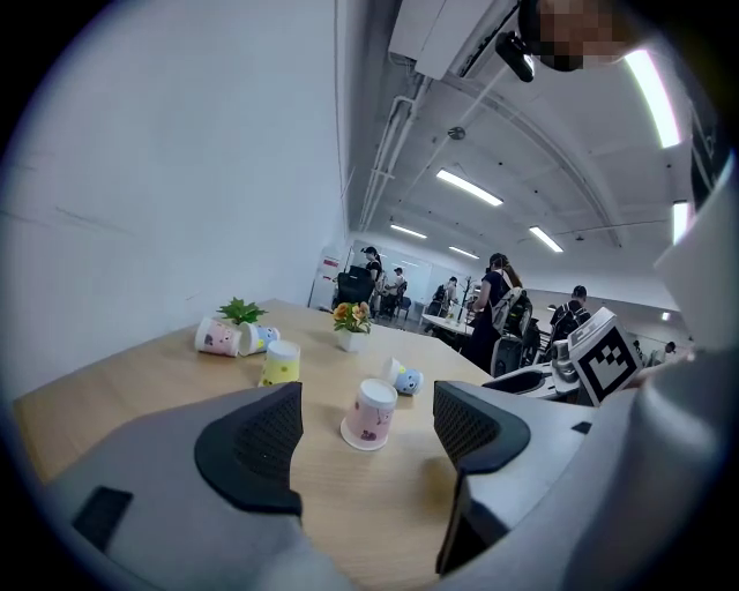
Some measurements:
### Depth reading at the surface at <502, 344>? Round it. Answer in a sentence.
From where the picture was taken, the surface at <502, 344> is about 1.3 m away.

### how far away is the surface at <509, 217> from the camera in this shot
Round it. Answer in a sentence.
The scene depth at the surface at <509, 217> is 3.5 m.

### Estimate depth: the surface at <371, 350>. Round it. Answer in a sentence.
The distance between the lens and the surface at <371, 350> is 0.6 m.

